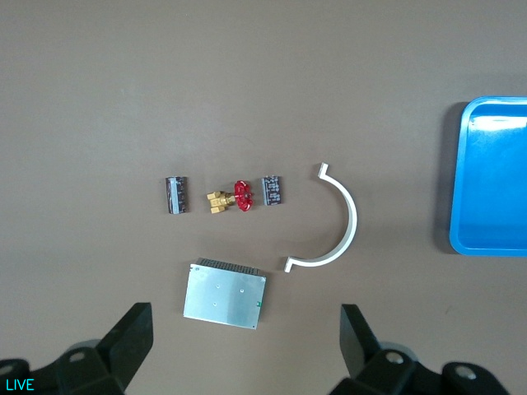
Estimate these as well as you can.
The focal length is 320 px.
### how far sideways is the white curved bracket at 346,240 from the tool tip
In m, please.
0.147 to the right

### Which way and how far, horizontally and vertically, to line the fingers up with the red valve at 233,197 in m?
0.045 to the left and 0.035 up

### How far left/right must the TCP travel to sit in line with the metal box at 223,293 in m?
0.063 to the left

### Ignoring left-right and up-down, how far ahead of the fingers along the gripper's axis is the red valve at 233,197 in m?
0.376

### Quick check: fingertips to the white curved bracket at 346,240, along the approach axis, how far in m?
0.383

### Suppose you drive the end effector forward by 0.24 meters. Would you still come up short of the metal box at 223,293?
yes

